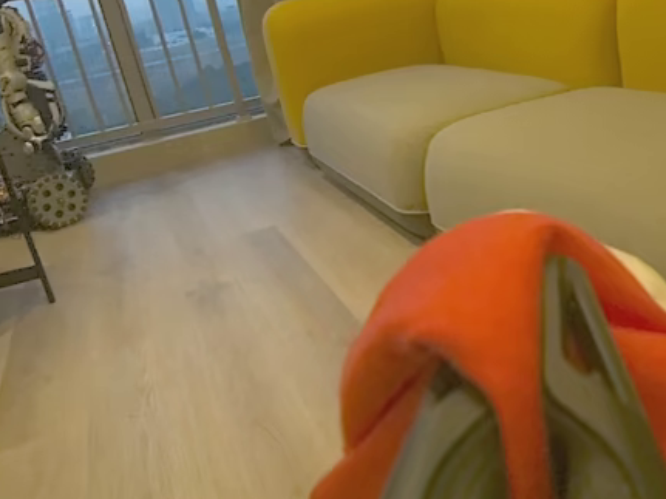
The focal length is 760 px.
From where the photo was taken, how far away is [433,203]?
1.87 meters

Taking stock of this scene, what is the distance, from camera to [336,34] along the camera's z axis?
2.92 metres

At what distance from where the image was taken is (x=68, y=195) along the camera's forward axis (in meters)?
3.20

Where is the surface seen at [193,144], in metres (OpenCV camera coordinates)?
(-0.618, -0.492, 3.754)

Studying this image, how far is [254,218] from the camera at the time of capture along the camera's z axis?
8.890 ft

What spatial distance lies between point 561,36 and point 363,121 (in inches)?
24.63

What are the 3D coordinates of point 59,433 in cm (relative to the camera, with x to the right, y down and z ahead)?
(-49.5, 34.1, 163.5)

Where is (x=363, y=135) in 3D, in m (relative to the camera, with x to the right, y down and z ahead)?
(0.086, -0.333, 2.241)

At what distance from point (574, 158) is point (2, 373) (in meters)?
1.41

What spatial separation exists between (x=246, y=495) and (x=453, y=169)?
2.616 ft

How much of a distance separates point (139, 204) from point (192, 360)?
158.8 centimetres

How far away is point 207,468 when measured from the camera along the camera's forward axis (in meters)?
1.38

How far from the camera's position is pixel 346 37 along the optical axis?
9.590 feet

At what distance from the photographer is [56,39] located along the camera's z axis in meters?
3.77

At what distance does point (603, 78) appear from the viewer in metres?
1.96

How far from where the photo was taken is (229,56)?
3.91 metres

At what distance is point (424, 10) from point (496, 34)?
0.50m
